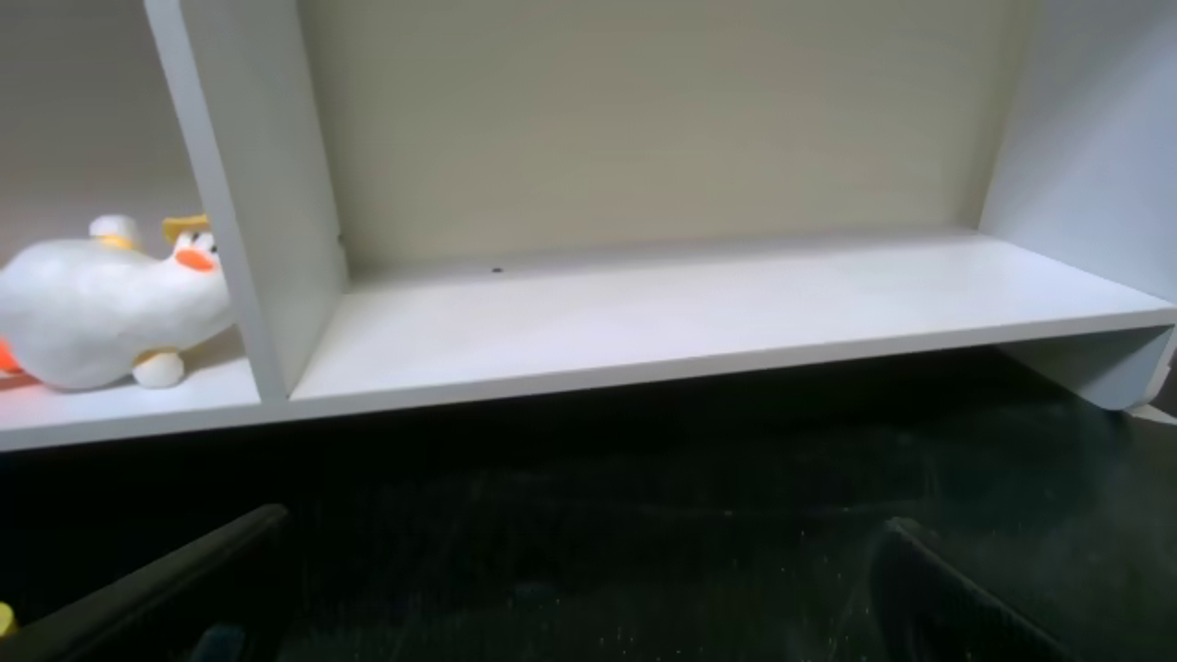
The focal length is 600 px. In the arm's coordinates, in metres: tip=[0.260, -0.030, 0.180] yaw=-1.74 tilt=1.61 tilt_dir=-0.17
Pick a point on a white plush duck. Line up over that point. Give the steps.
White plush duck: pixel (107, 309)
Going straight down, the gripper lands: below the picture
Error right in the picture: about -0.233 m
Error up in the picture: about 0.181 m
Picture right, in the arm's axes = (cos(yaw), sin(yaw)) = (cos(-1.74), sin(-1.74)) = (-0.168, -0.986)
Picture up, in the arm's axes = (-sin(yaw), cos(yaw)) = (0.986, -0.168)
Move = error right * picture right + error up * picture up = -0.233 * (-0.168, -0.986) + 0.181 * (0.986, -0.168) = (0.218, 0.199) m
Target = tip + move = (0.260, -0.030) + (0.218, 0.199) = (0.478, 0.169) m
Distance to move = sqrt(0.218^2 + 0.199^2) = 0.295 m
Lined up before moving (within 0.02 m)? 0.295 >= 0.02, so no
